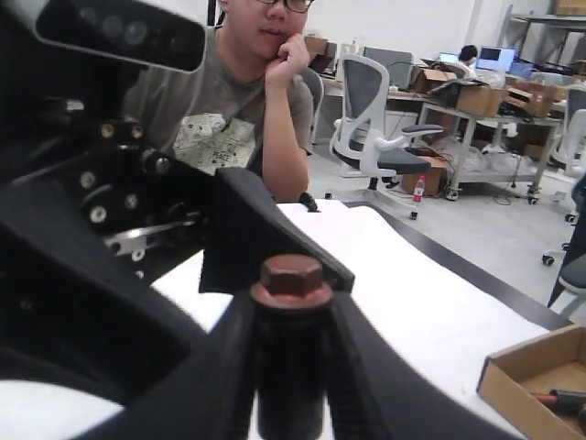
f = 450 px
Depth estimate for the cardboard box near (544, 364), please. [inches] 17.5
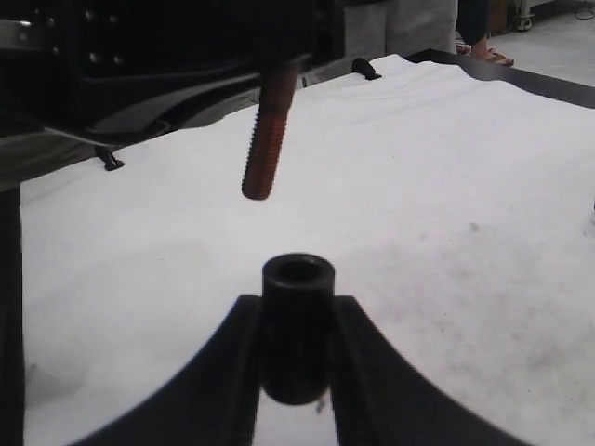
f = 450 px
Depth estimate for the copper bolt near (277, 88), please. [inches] 4.8
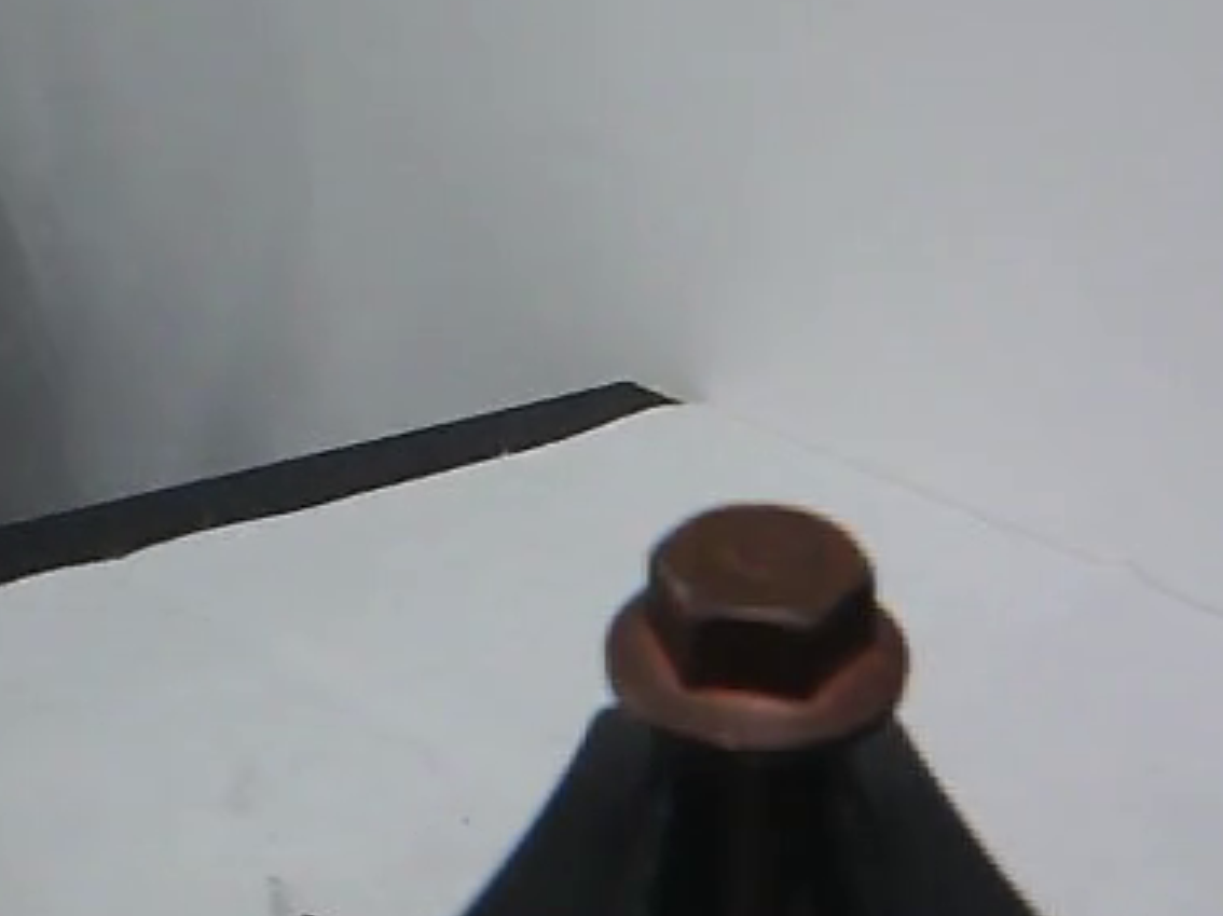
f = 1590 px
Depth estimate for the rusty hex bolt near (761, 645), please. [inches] 3.7
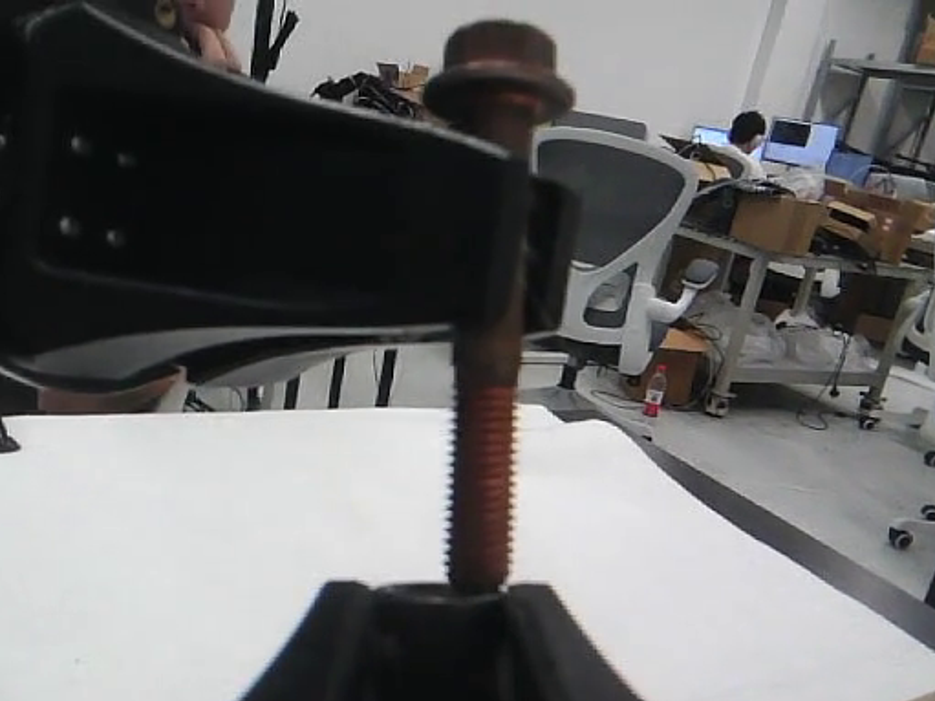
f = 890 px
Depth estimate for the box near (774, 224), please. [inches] 136.3
